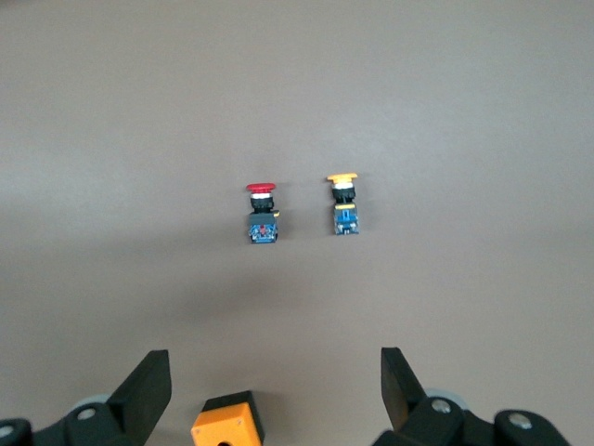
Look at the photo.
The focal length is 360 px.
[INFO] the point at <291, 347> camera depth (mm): 515
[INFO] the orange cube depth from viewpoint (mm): 466
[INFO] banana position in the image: not in frame
